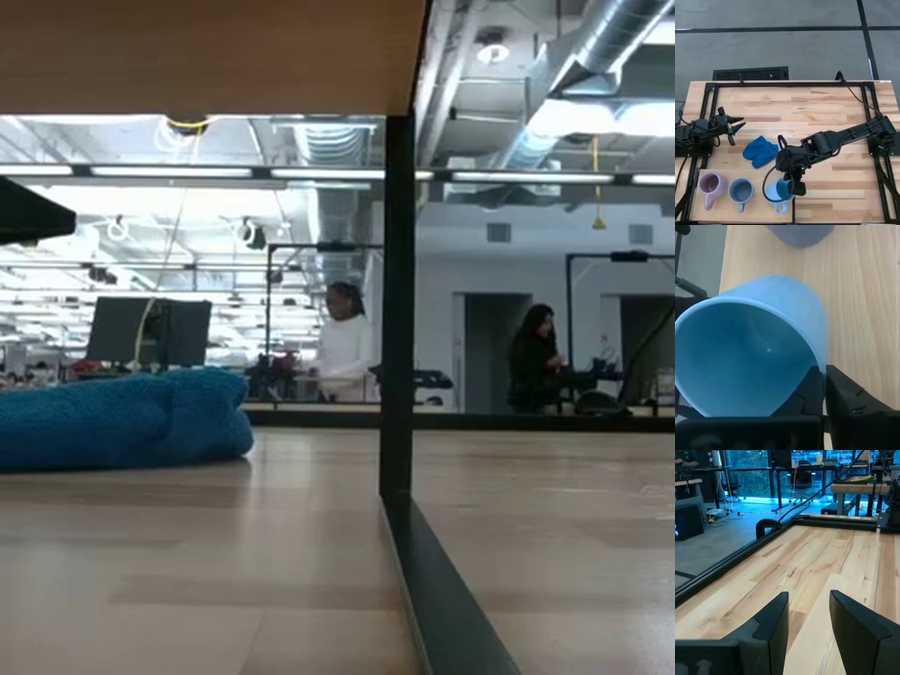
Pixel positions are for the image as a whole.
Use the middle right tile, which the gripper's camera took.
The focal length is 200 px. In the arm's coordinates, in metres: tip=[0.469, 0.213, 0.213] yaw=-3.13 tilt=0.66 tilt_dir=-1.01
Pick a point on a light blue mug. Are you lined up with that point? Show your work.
Light blue mug: at (742, 344)
Going straight down, the gripper lands at: (843, 374)
Gap right in the image ≈ -0.073 m
Gap up in the image ≈ 0.024 m
Image right, in the arm's axes = (cos(yaw), sin(yaw)) = (cos(-3.13), sin(-3.13)) = (-1.000, -0.012)
Image up, in the arm's axes = (-sin(yaw), cos(yaw)) = (0.012, -1.000)
Move = gap right × image right + gap up × image up = -0.073 × (-1.000, -0.012) + 0.024 × (0.012, -1.000) = (0.073, -0.023) m
Goal = tip + move = (0.469, 0.213) + (0.073, -0.023) = (0.542, 0.190) m
Distance to move = √(0.073² + (-0.023)²) = 0.077 m
Lined up (within 0.02 m)? 0.077 ≥ 0.02, so no
